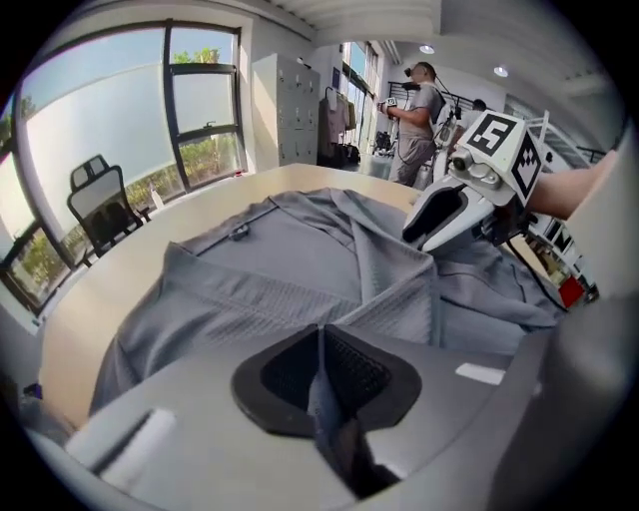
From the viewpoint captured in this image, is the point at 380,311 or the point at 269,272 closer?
the point at 380,311

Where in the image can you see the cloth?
(320, 343)

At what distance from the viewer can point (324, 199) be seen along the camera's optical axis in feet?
0.943

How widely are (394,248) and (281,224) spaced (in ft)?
0.549

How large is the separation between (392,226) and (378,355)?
0.202 meters

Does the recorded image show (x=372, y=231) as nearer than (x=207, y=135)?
Yes

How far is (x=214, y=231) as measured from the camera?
8.22 inches

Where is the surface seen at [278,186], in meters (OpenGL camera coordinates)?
(-0.101, 0.177, -0.371)

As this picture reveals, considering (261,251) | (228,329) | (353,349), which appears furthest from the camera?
(261,251)

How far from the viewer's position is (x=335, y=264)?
166 mm

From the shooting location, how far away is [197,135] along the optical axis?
122.9 cm

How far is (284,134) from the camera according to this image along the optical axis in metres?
1.488

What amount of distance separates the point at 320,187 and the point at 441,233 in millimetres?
309

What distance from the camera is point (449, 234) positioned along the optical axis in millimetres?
131

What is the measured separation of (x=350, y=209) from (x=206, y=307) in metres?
0.230

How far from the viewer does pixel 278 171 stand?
1.652 feet

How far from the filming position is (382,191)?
0.391 m

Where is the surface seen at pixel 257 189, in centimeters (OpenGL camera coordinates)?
(-15.2, 16.4, -35.4)
